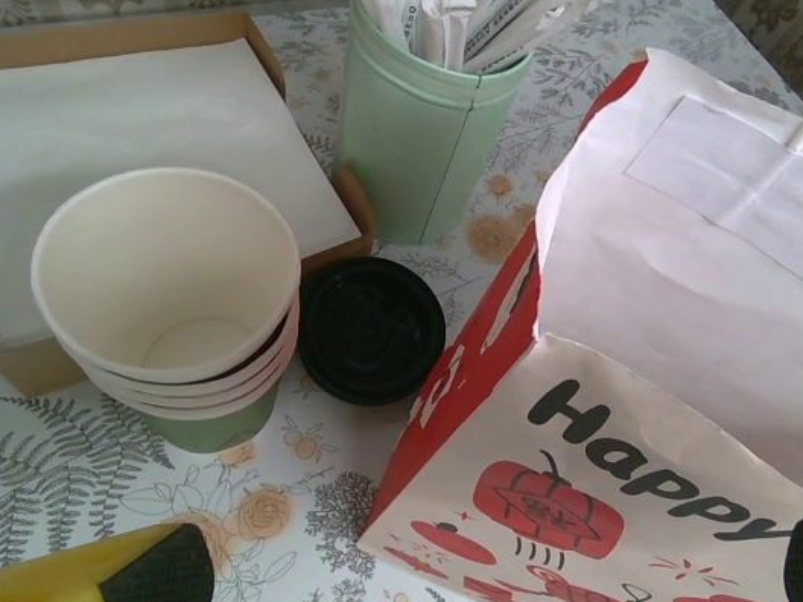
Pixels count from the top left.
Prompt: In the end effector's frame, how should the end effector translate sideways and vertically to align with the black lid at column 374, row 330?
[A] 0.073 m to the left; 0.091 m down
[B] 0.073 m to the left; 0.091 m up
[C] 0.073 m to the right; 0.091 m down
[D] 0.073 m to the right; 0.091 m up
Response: [A]

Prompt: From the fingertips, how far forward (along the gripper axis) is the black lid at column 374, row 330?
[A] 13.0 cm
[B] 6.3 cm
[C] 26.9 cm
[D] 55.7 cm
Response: [C]

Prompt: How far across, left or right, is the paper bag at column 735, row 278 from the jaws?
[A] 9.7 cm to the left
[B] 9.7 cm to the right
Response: [B]

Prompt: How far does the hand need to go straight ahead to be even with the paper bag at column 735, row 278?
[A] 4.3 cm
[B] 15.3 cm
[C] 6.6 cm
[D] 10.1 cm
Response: [B]

